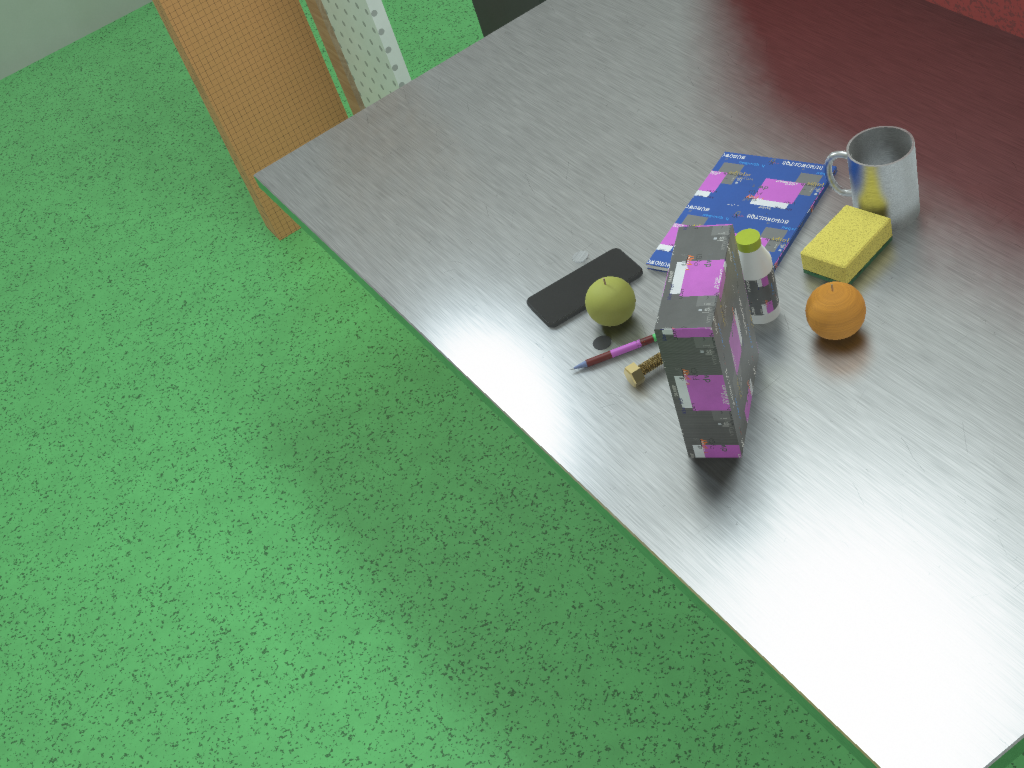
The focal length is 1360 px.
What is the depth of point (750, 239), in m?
1.65
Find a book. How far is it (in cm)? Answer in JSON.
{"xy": [752, 202], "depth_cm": 187.7}
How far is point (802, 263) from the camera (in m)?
1.75
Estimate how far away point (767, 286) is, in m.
1.68
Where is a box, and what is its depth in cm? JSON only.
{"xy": [708, 341], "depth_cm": 144.9}
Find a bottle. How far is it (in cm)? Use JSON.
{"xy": [758, 277], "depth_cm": 166.6}
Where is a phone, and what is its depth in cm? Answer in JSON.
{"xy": [577, 284], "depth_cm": 185.8}
